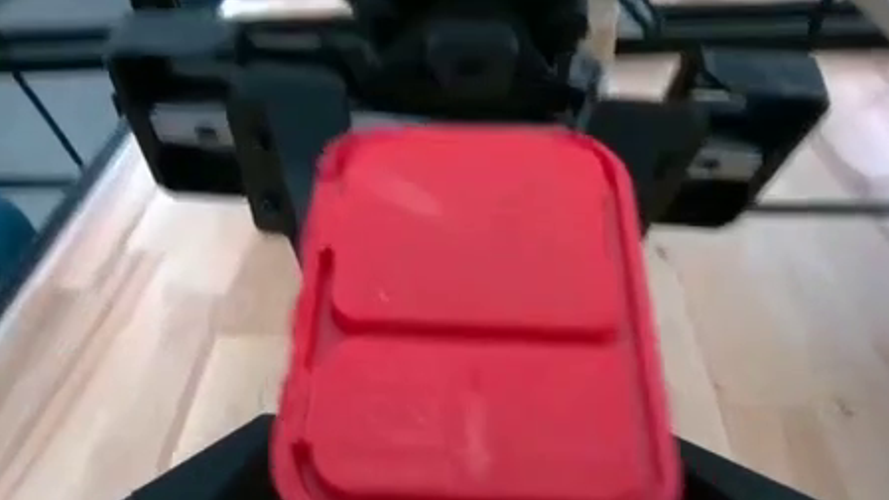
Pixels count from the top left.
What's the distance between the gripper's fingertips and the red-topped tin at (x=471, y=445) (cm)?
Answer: 3.7 cm.
